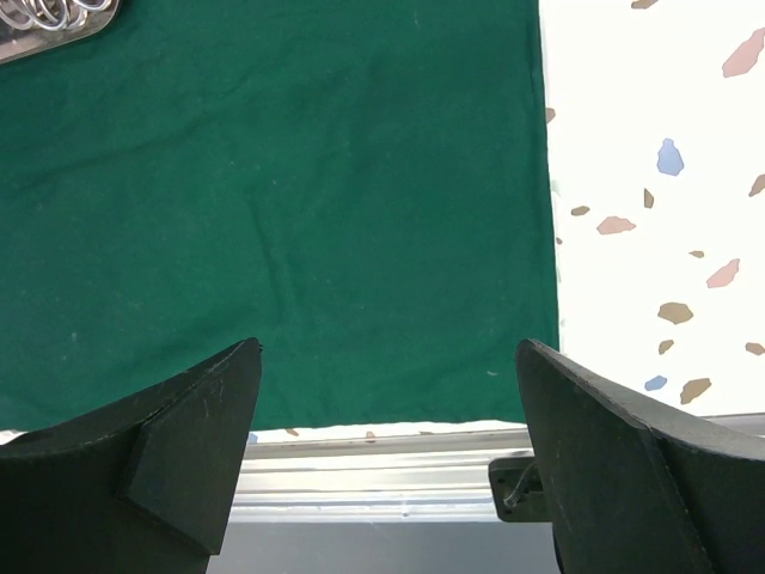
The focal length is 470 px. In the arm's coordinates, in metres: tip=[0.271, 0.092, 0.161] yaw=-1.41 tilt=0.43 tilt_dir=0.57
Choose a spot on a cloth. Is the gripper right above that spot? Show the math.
Cloth: pixel (312, 178)
Where the gripper would land: (435, 208)
Offset right in the image ≈ -0.075 m
Offset up in the image ≈ 0.014 m
Image right, in the arm's axes = (cos(yaw), sin(yaw)) = (cos(-1.41), sin(-1.41)) = (0.160, -0.987)
Image up, in the arm's axes = (-sin(yaw), cos(yaw)) = (0.987, 0.160)
Move = offset right * image right + offset up * image up = -0.075 * (0.160, -0.987) + 0.014 * (0.987, 0.160) = (0.002, 0.076) m
New position = tip + move = (0.271, 0.092) + (0.002, 0.076) = (0.273, 0.168) m
Distance to move = sqrt(0.002^2 + 0.076^2) = 0.076 m
Lined up (within 0.02 m)? 0.076 >= 0.02, so no
